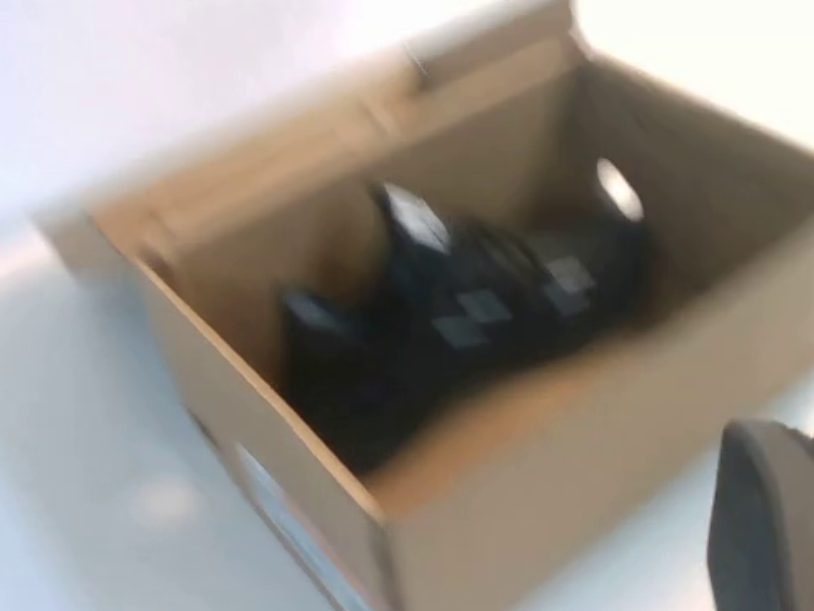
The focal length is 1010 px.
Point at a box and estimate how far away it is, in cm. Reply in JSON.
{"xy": [551, 488], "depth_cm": 43.9}
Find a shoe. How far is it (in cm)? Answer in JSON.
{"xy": [451, 302], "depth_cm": 56.5}
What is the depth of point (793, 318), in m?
0.515
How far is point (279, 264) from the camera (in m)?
0.573
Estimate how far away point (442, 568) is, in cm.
41.2
